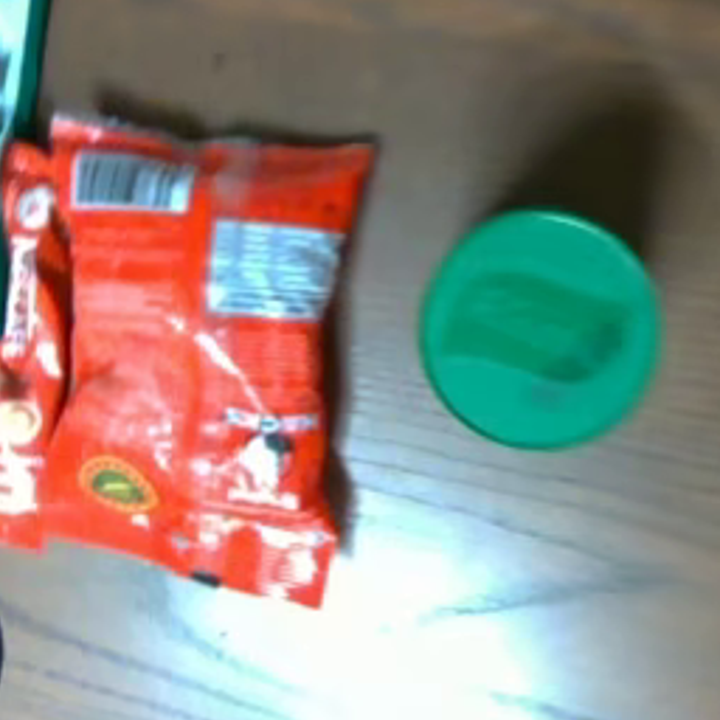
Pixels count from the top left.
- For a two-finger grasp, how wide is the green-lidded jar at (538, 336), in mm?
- 63 mm
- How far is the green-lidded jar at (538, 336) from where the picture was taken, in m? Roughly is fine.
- 0.24 m
